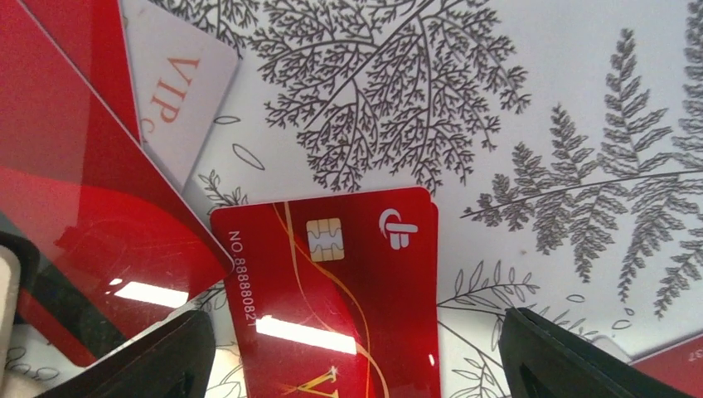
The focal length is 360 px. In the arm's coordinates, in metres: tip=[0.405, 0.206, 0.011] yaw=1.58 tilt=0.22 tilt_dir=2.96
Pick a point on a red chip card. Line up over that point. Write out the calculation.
Red chip card: at (332, 298)
Spot straight below the gripper: (360, 326)
Error right in the image ≈ -0.008 m
Error up in the image ≈ 0.009 m
Image right, in the arm's axes = (cos(yaw), sin(yaw)) = (cos(1.58), sin(1.58)) = (-0.009, 1.000)
Image up, in the arm's axes = (-sin(yaw), cos(yaw)) = (-1.000, -0.009)
Move = error right × image right + error up × image up = -0.008 × (-0.009, 1.000) + 0.009 × (-1.000, -0.009) = (-0.009, -0.008) m
New position = tip + move = (0.405, 0.206) + (-0.009, -0.008) = (0.396, 0.198) m
Length of the move = √((-0.009)² + (-0.008)²) = 0.012 m
Lined up before moving (within 0.02 m)? 0.012 < 0.02, so yes
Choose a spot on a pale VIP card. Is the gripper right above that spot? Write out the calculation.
Pale VIP card: at (178, 91)
Spot straight below the gripper: (360, 326)
Error right in the image ≈ -0.040 m
Error up in the image ≈ 0.061 m
Image right, in the arm's axes = (cos(yaw), sin(yaw)) = (cos(1.58), sin(1.58)) = (-0.009, 1.000)
Image up, in the arm's axes = (-sin(yaw), cos(yaw)) = (-1.000, -0.009)
Move = error right × image right + error up × image up = -0.040 × (-0.009, 1.000) + 0.061 × (-1.000, -0.009) = (-0.061, -0.041) m
New position = tip + move = (0.405, 0.206) + (-0.061, -0.041) = (0.344, 0.165) m
Length of the move = √((-0.061)² + (-0.041)²) = 0.073 m
Lined up (within 0.02 m)? 0.073 ≥ 0.02, so no
